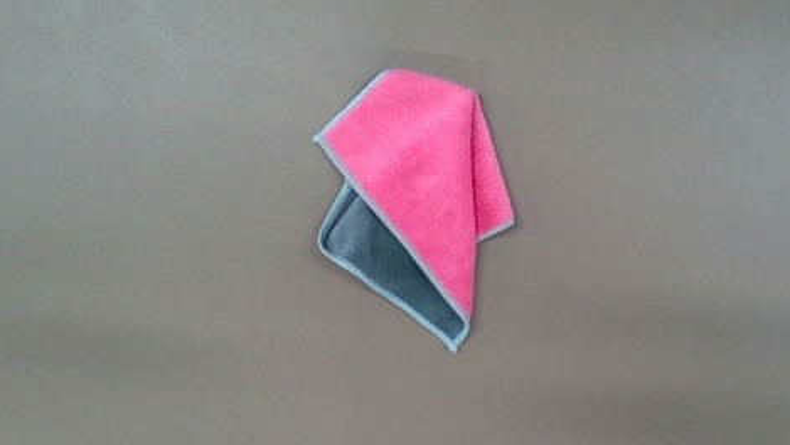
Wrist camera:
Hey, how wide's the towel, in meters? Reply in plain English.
0.163 metres
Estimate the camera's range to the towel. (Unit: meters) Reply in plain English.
About 0.539 metres from the camera.
